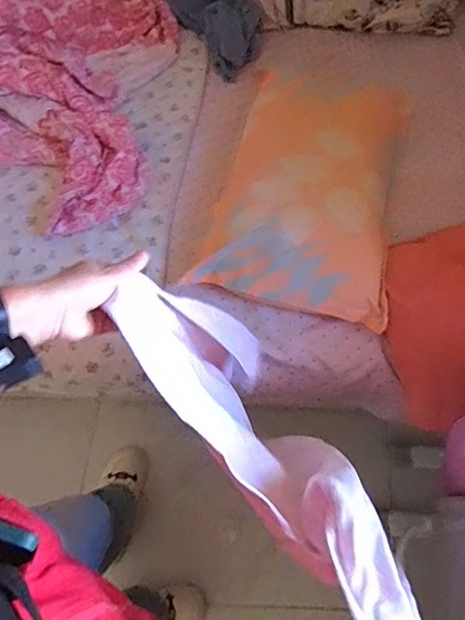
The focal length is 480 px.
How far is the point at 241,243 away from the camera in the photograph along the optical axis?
36.17 inches

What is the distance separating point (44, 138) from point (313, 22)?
76.1 cm

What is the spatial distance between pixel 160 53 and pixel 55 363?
824mm

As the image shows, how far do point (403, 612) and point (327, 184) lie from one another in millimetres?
725

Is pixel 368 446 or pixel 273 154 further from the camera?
pixel 368 446

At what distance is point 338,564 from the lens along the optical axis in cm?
49.0

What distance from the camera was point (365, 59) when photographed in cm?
115.9

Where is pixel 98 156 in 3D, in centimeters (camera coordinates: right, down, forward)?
(-28.7, -33.2, 102.7)

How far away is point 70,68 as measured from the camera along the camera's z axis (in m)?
1.080

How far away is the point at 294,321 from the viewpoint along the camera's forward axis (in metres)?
0.934

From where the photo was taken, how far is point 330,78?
1.140 meters

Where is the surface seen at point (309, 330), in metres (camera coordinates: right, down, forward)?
(0.150, 0.037, 0.926)

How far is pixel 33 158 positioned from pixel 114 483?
78.0 cm

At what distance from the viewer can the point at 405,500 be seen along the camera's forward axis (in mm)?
1210

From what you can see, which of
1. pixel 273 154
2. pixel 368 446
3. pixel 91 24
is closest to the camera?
pixel 273 154

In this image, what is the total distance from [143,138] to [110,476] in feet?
2.688

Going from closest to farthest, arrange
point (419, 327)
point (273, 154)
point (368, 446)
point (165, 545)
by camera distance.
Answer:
point (419, 327) → point (273, 154) → point (368, 446) → point (165, 545)

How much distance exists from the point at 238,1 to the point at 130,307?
3.497 feet

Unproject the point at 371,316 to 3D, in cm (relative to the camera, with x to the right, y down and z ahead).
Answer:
(26.5, 1.3, 90.1)

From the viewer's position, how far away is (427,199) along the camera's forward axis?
1023 mm

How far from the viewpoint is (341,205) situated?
3.042 feet

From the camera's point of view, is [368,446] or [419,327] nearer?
[419,327]

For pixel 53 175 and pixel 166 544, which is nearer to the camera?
pixel 53 175
